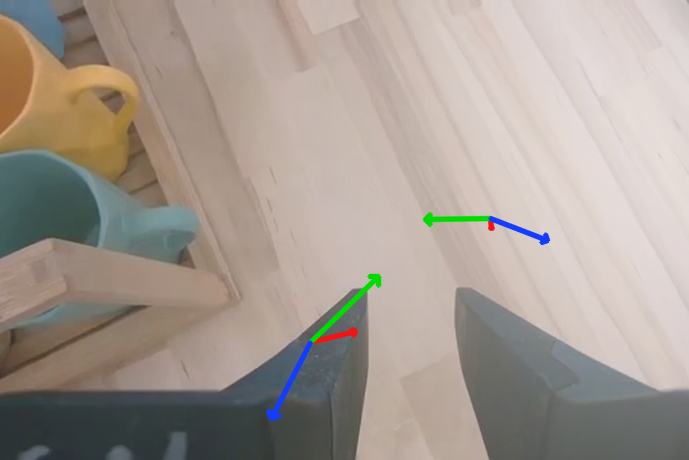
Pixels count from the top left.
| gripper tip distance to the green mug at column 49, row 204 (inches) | 9.4 |
